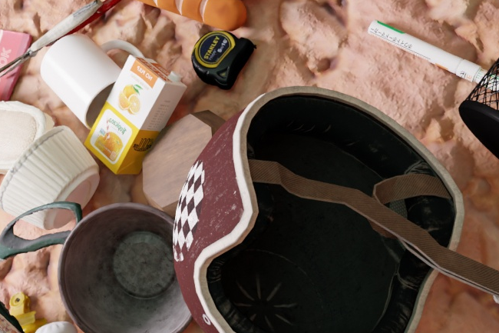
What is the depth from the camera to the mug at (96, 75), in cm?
81.6
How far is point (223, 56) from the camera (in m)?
0.766
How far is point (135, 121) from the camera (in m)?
0.750
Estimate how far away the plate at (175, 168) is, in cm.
73.5
